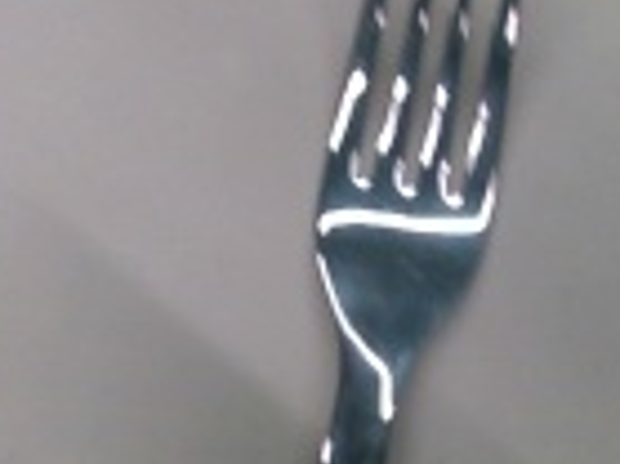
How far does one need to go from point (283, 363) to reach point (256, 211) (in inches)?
0.92

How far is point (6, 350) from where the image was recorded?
14.4 centimetres

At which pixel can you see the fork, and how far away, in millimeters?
[385, 278], 145 millimeters

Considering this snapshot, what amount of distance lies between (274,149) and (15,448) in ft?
0.20

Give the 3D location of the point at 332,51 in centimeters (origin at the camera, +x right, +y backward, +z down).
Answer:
(0.3, -15.5, -2.8)

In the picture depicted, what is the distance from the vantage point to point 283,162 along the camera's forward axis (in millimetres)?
150

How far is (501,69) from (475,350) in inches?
1.69

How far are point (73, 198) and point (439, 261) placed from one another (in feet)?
0.19

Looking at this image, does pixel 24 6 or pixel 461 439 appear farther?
pixel 24 6

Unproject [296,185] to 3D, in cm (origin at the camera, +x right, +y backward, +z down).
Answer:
(-0.3, -15.0, -0.7)

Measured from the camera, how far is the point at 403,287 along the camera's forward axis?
0.14 m

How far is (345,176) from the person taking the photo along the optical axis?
14.9cm

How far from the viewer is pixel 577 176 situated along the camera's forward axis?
148 mm

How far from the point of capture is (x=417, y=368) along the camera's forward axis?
5.58 inches

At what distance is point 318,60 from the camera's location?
155mm

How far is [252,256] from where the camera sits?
147mm
